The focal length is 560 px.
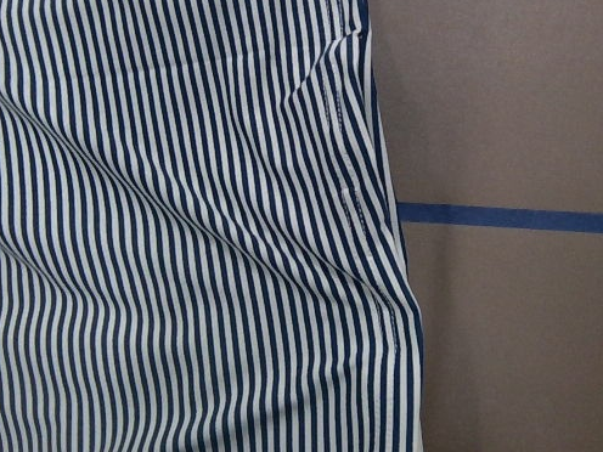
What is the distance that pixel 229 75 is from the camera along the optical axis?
295 mm

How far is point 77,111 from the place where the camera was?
0.986ft

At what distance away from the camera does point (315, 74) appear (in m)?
0.283

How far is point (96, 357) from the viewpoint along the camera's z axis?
29.6 centimetres

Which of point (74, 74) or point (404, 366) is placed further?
point (74, 74)

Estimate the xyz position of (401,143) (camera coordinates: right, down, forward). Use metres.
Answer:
(0.052, -0.042, 0.290)

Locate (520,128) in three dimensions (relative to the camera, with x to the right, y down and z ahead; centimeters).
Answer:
(11.1, -5.0, 28.5)

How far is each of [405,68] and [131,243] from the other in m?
0.170

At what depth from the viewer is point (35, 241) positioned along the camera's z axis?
30.0 centimetres

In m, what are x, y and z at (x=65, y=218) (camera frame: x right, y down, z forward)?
(-0.127, -0.004, 0.300)

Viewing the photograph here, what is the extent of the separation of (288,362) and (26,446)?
14.7cm

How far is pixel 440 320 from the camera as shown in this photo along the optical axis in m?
0.287

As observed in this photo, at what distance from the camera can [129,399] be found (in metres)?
0.297

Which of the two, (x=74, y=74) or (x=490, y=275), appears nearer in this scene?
(x=490, y=275)

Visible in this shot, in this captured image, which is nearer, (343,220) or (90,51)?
(343,220)

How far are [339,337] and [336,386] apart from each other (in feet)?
0.081

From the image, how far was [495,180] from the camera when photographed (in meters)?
0.285

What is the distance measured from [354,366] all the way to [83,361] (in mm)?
142

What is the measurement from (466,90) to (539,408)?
0.537 feet

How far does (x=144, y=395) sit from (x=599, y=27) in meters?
0.301

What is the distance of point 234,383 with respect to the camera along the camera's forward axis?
0.955 feet
